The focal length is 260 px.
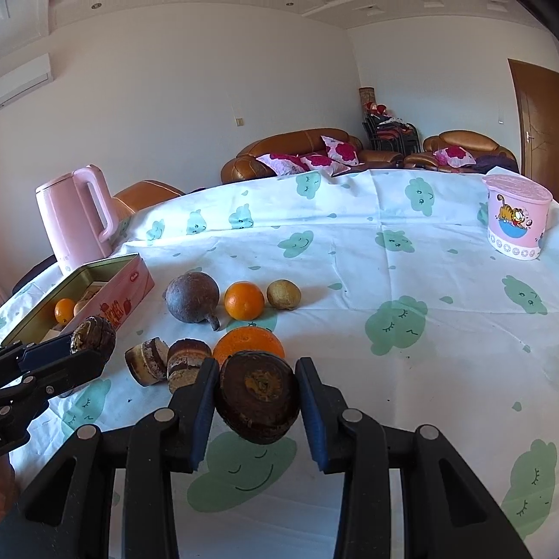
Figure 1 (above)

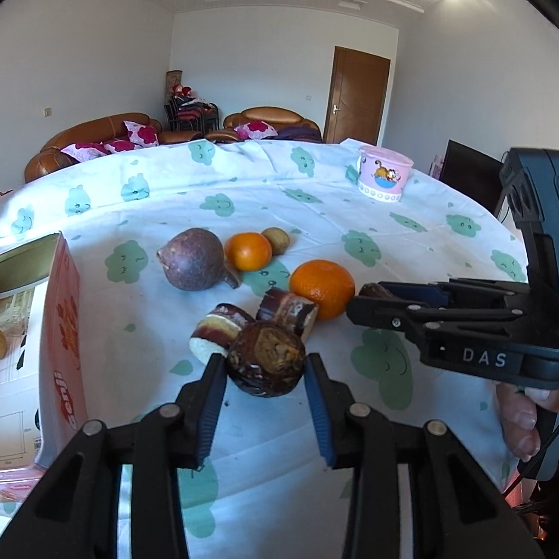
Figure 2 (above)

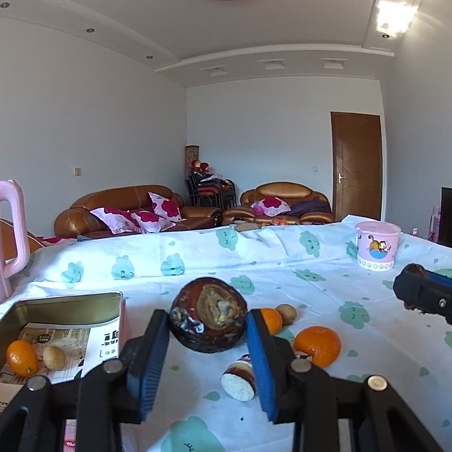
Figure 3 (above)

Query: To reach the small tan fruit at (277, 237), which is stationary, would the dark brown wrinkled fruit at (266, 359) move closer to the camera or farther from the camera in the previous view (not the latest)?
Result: Farther
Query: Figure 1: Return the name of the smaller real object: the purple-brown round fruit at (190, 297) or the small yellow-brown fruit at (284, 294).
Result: The small yellow-brown fruit
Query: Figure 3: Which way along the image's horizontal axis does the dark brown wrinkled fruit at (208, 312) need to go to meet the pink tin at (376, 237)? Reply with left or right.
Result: Right
